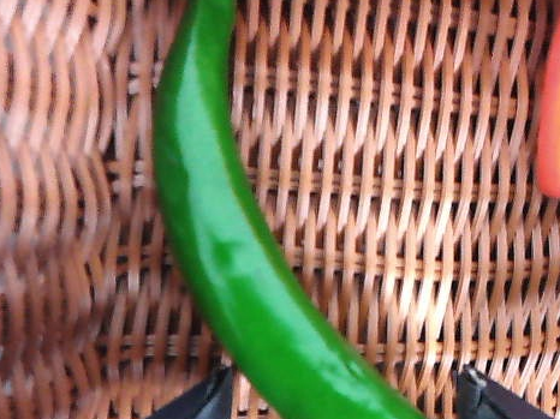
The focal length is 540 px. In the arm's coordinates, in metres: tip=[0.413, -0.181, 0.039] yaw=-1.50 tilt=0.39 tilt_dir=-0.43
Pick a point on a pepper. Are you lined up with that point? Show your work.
Pepper: pixel (276, 335)
Going straight down, the gripper lands at: (346, 384)
Gap right in the image: about -0.018 m
Gap up in the image: about 0.014 m
Image right, in the arm's axes = (cos(yaw), sin(yaw)) = (cos(-1.50), sin(-1.50)) = (0.071, -0.997)
Image up, in the arm's axes = (-sin(yaw), cos(yaw)) = (0.997, 0.071)
Move = gap right * image right + gap up * image up = -0.018 * (0.071, -0.997) + 0.014 * (0.997, 0.071) = (0.013, 0.019) m
New position = tip + move = (0.413, -0.181) + (0.013, 0.019) = (0.426, -0.162) m
Distance to move = sqrt(0.013^2 + 0.019^2) = 0.023 m
Lined up (within 0.02 m)? 0.023 >= 0.02, so no
